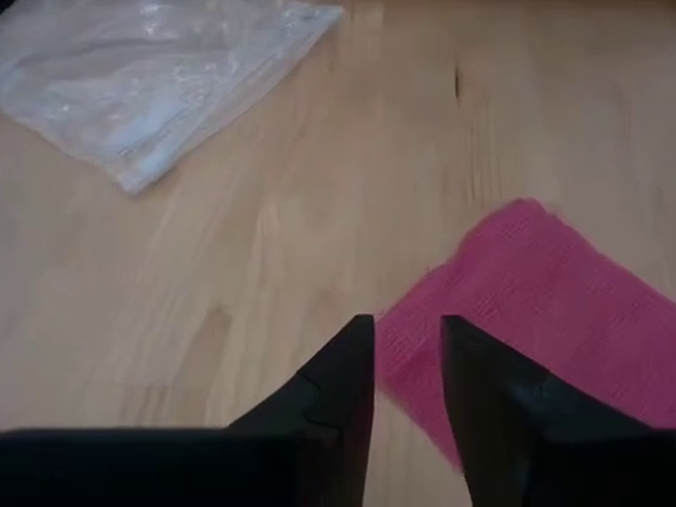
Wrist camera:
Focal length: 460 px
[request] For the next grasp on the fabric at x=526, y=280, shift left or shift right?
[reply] right
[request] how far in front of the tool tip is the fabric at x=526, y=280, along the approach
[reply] 0.060 metres
